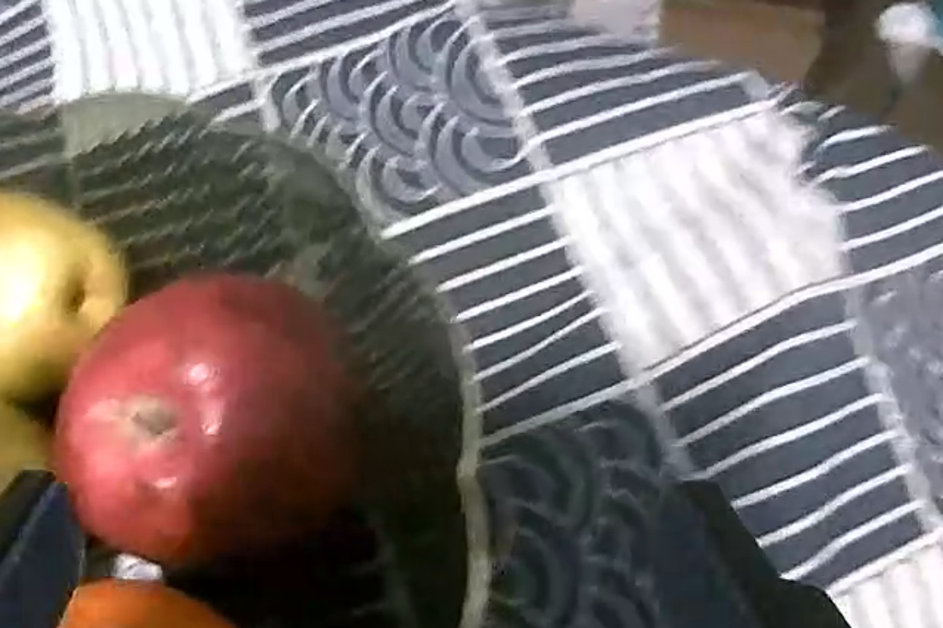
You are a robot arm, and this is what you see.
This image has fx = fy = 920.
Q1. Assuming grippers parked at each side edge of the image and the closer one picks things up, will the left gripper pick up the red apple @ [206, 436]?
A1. yes

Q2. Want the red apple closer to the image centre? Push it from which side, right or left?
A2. left

